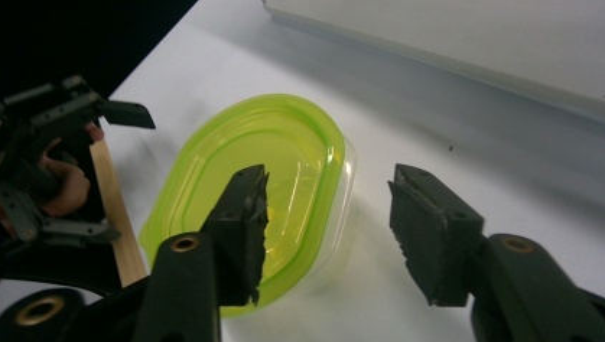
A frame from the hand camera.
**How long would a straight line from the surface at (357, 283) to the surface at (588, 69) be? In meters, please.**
0.139

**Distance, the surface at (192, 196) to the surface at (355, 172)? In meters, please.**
0.092

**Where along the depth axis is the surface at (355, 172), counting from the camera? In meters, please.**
0.185

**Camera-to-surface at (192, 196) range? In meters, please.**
0.157

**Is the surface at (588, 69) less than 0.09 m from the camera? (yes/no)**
no

